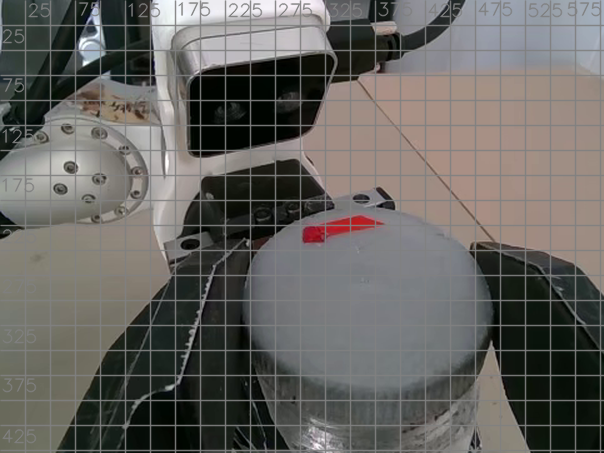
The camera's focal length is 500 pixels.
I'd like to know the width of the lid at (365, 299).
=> approximately 0.045 m
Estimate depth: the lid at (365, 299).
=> approximately 0.091 m
